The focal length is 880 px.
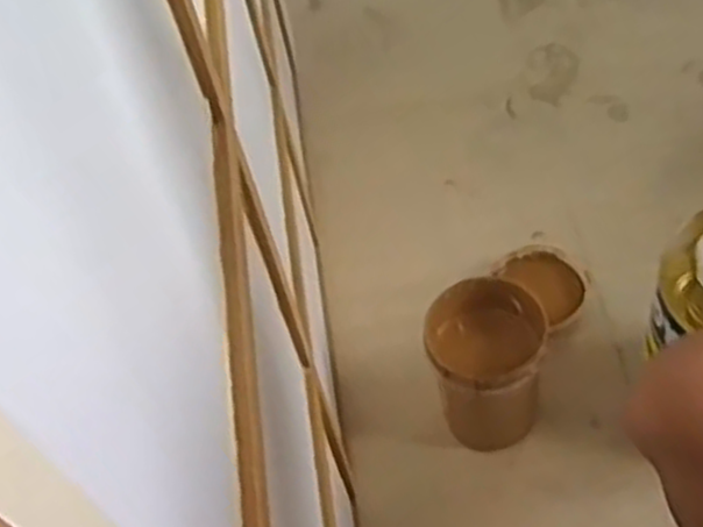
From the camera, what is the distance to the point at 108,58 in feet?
0.92

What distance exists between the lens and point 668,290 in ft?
2.24

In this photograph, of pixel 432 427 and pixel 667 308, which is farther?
pixel 432 427

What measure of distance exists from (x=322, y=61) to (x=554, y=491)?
704 mm

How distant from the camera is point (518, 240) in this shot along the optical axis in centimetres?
101.3

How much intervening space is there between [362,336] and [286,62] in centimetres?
43.8

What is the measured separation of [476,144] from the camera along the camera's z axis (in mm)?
1107

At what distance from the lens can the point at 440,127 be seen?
113.4 centimetres

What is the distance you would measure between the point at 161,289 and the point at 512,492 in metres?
0.60

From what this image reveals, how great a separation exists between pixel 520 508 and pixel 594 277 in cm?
29.2

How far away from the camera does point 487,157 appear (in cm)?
109.2

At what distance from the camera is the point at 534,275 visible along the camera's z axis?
0.97m

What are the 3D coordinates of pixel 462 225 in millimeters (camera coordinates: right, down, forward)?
(134, -43, 1035)

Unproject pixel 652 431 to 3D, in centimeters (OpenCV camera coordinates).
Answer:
(18.5, 10.3, 51.5)

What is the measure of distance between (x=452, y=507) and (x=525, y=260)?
310 mm

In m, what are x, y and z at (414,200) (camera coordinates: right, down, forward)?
(0.080, -0.073, 1.063)

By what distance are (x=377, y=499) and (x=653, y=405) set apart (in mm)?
378

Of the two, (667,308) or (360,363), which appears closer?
(667,308)

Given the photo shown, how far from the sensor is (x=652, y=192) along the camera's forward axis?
1.02 meters

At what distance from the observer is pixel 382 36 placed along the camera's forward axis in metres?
1.28
